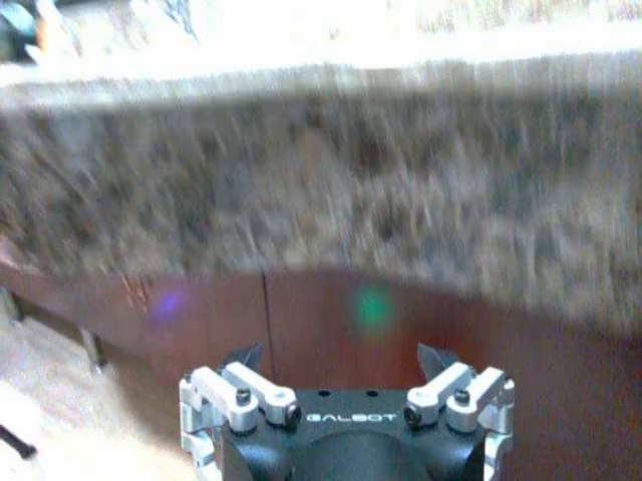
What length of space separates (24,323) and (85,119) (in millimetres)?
1556

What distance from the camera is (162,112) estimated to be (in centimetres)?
39.7

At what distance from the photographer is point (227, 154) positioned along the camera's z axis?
1.367ft

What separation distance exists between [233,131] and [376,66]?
0.598ft

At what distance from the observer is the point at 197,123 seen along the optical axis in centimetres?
39.9

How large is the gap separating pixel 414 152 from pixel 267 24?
0.576 m

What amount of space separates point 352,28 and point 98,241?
1.882 feet

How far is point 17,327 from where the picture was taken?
4.760 feet

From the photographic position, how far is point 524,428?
1.541 ft

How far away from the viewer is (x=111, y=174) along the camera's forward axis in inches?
16.84

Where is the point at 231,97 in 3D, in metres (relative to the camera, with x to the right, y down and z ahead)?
(-0.108, -0.130, 0.378)

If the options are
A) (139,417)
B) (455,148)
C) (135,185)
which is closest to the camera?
(455,148)

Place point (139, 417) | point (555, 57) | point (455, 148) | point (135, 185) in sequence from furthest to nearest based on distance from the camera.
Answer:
1. point (139, 417)
2. point (135, 185)
3. point (455, 148)
4. point (555, 57)

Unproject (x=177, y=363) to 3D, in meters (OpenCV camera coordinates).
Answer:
(-0.381, 0.227, 0.844)

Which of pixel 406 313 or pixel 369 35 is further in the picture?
pixel 369 35

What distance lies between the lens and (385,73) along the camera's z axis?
35.7 centimetres

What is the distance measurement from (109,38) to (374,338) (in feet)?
3.626

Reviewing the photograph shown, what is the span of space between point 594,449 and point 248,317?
0.576m

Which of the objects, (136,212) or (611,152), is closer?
(611,152)

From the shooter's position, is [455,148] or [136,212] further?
[136,212]

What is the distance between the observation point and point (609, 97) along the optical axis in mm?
284

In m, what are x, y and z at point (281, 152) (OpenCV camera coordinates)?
(-0.054, -0.090, 0.417)

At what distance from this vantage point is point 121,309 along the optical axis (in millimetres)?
901
